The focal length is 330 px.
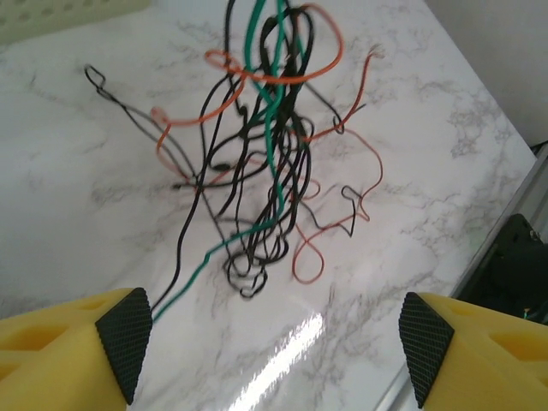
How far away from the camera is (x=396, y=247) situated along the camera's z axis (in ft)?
1.10

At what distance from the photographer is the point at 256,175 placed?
29.2cm

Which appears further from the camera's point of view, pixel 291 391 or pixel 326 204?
pixel 326 204

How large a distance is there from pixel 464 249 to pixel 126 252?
1.164 feet

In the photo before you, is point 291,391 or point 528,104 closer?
point 291,391

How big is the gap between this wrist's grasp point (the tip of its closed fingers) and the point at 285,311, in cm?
17.9

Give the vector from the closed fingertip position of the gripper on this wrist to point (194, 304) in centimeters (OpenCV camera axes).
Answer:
(-5.7, 4.1, 14.3)

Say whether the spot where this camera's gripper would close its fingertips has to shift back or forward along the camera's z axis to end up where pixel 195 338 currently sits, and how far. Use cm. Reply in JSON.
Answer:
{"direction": "forward", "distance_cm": 13.6}

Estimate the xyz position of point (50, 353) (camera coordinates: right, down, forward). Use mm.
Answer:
(-41, 27, 60)

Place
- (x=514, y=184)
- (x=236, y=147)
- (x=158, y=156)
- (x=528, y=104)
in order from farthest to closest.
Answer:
1. (x=528, y=104)
2. (x=514, y=184)
3. (x=236, y=147)
4. (x=158, y=156)

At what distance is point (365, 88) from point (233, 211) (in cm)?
23.3

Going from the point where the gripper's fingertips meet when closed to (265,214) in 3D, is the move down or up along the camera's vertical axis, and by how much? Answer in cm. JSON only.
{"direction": "up", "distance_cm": 2.2}

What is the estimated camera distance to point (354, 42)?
40.9 cm

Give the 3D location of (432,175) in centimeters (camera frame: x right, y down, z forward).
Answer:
(19.1, -3.4, 39.6)

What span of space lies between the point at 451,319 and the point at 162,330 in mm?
197

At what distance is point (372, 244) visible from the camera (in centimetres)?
32.3

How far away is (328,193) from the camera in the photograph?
32.0 cm

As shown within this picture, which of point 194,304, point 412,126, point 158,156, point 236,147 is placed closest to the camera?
point 194,304

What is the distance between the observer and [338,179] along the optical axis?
0.33m

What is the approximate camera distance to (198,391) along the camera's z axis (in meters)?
0.22

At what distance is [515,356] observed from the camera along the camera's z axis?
6.8 cm

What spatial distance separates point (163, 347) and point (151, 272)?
0.164ft

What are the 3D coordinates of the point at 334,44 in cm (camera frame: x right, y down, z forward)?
(7.3, -18.9, 39.2)

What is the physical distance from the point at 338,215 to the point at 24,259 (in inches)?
9.64

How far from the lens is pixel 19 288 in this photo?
198mm

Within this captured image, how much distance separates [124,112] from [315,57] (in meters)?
0.22

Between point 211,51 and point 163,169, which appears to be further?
point 211,51
